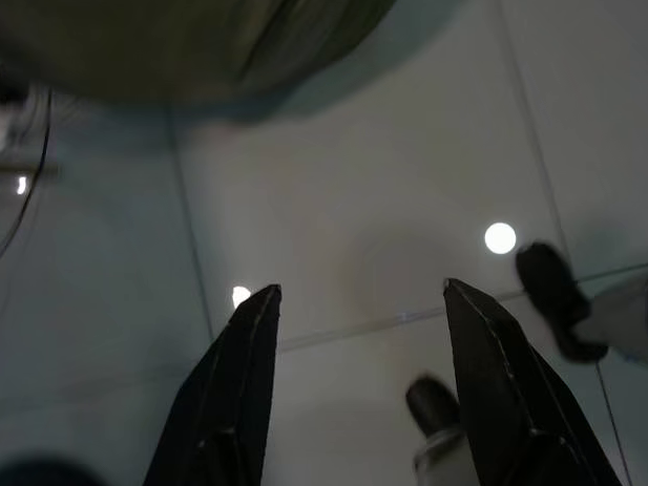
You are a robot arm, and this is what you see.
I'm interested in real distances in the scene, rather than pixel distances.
point (86, 414)–point (573, 429) distance	95.7 cm
point (298, 26) z-depth	47.0 cm
which farther point (485, 304) vs point (509, 254)	Point (509, 254)
extra camera distance point (516, 123) compared to point (573, 429)	61.1 cm
point (86, 414) camera range	82.6 cm
point (281, 35) depth value	47.3 cm
Distance (point (485, 304), point (281, 35))	45.7 cm
